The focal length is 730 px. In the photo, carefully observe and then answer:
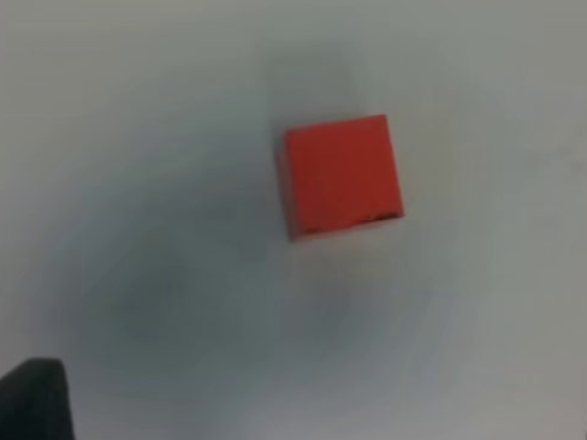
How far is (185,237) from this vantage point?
322mm

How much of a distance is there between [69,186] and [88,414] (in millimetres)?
96

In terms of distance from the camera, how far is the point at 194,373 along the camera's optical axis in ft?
1.031

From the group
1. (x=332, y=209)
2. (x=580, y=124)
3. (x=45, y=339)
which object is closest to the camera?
(x=332, y=209)

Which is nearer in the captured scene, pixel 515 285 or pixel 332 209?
pixel 332 209

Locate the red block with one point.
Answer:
[339,176]

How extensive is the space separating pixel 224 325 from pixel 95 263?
6.1cm

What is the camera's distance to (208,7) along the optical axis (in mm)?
337

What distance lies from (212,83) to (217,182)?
4.6cm

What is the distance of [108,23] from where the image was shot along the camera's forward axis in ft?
1.092

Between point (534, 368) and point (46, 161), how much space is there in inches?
9.15

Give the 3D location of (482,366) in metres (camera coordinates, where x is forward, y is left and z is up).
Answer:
(0.323, -0.083, -0.064)

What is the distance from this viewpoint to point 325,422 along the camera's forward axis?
0.315m

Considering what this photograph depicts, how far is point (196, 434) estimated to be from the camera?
0.311m

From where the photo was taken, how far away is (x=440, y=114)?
1.107ft

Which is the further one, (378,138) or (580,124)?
(580,124)

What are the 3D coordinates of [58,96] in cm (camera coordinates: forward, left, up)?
(32.7, 10.4, 5.5)

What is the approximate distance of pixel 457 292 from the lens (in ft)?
1.073
